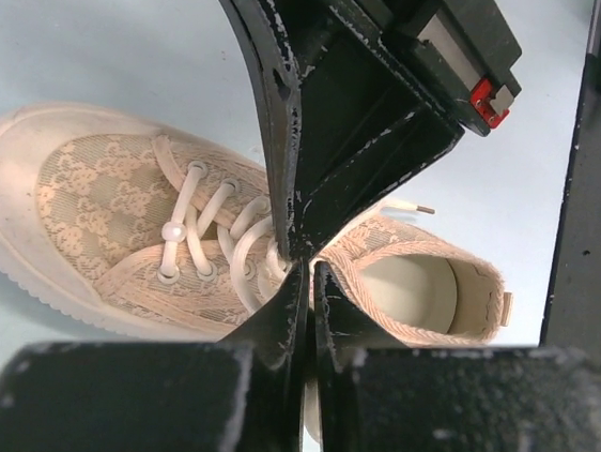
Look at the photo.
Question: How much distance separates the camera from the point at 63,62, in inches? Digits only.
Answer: 8.6

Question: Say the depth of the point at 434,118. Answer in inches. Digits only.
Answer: 5.2

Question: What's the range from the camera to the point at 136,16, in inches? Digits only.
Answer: 9.2

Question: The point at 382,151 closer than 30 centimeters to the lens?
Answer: yes

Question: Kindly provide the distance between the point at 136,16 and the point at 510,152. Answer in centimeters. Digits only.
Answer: 27.7

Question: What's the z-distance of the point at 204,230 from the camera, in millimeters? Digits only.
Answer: 178

